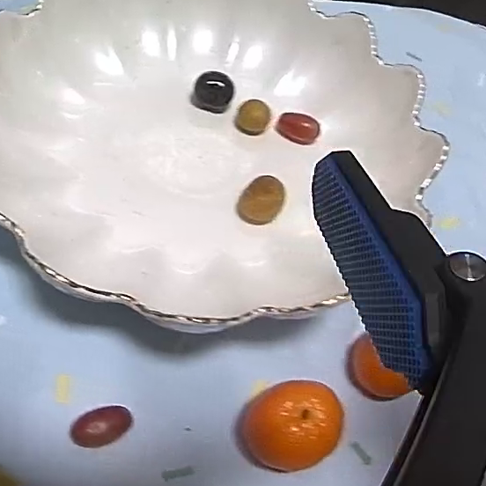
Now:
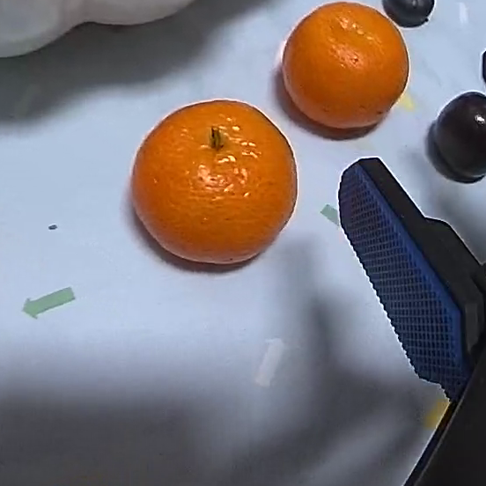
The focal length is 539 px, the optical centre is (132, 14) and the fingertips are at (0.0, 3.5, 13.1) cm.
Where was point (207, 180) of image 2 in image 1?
[292, 433]
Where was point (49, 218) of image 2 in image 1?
[186, 423]
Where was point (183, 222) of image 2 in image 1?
[272, 450]
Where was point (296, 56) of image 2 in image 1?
[365, 352]
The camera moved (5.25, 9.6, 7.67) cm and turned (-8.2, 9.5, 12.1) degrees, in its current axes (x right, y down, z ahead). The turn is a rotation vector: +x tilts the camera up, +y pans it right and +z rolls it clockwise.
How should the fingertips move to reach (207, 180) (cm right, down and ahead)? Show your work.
Same point in image 1: (292, 433)
Lens distortion: too large to triangulate
Depth by eye: about 12.7 cm
Right of the camera: about 1.8 cm
Down from the camera: about 4.1 cm
Offset = (right, down, depth) - fingertips = (1.8, 4.1, 12.7) - (0.0, 3.5, 13.1) = (1.8, 0.6, -0.4) cm
Between the fingers? yes
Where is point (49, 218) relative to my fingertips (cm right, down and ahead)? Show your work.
Same point in image 1: (186, 423)
Lens distortion: too large to triangulate
Depth by eye: about 15.3 cm
Right of the camera: about -2.5 cm
Down from the camera: about 6.2 cm
Offset = (right, down, depth) - fingertips = (-2.5, 6.2, 15.3) - (0.0, 3.5, 13.1) = (-2.5, 2.7, 2.2) cm
Between the fingers? no
